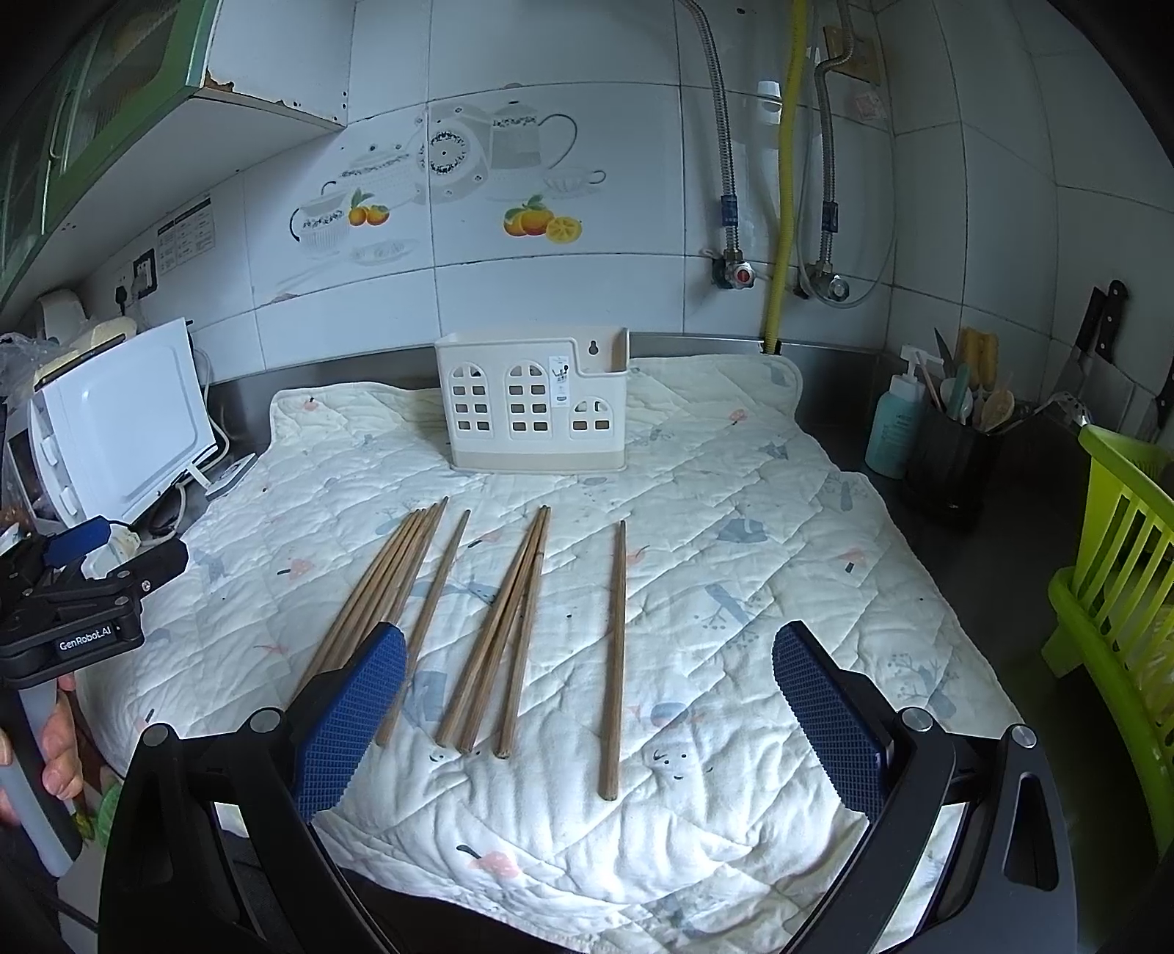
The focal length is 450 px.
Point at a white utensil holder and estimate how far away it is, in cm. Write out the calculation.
Pixel: (527, 405)
Edges: (444, 405), (625, 398)
Apparent span = √((625 − 444)² + (405 − 398)²) = 181 px
Physical span ≈ 18.8 cm
Distance from the camera = focal length × physical span ÷ apparent span = 450 × 18.8 ÷ 181 = 46.7 cm
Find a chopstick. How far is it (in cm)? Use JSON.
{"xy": [613, 704], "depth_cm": 23.4}
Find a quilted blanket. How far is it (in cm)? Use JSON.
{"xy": [727, 833], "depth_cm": 16.7}
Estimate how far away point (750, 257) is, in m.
0.511
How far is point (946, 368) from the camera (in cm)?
39.5
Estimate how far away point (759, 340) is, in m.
0.557
